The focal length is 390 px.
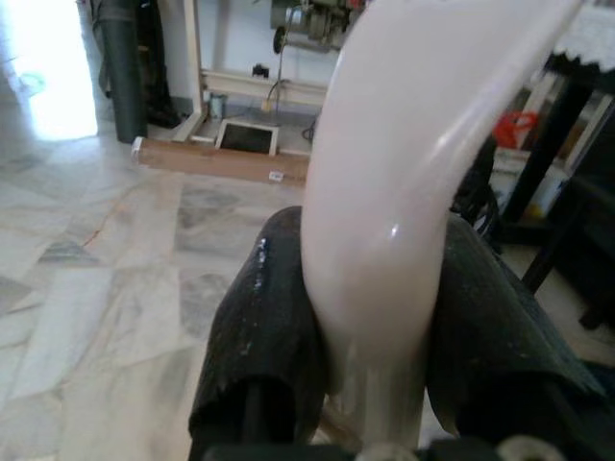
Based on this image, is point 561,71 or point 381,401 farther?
point 561,71

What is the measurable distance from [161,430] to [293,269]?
82.2 cm

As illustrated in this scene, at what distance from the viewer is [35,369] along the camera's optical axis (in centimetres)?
79.0

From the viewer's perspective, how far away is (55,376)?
2.571ft

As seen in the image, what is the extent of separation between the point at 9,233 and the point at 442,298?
4.336ft

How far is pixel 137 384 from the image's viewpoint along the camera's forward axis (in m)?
0.796

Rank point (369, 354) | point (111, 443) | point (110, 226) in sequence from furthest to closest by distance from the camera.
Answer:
point (110, 226) → point (111, 443) → point (369, 354)

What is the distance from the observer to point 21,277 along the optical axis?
0.960 meters

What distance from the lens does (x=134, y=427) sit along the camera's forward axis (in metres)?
0.732

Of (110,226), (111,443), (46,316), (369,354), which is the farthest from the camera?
(110,226)

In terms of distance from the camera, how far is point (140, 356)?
842 mm

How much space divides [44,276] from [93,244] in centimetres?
15.0

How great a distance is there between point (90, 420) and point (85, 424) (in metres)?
0.011

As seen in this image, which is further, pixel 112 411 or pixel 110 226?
pixel 110 226

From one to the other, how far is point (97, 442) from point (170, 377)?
0.164 m

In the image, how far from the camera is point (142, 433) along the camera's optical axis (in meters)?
0.725

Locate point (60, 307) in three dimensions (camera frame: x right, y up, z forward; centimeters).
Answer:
(-58.7, -20.0, 90.6)

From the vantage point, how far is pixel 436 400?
0.063m

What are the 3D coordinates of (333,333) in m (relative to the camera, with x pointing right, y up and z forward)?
(0.004, -0.018, 0.062)

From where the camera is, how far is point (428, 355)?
0.213ft

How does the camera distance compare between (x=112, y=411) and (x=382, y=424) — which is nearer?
(x=382, y=424)

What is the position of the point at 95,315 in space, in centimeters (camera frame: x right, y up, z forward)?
(-50.2, -21.7, 90.4)
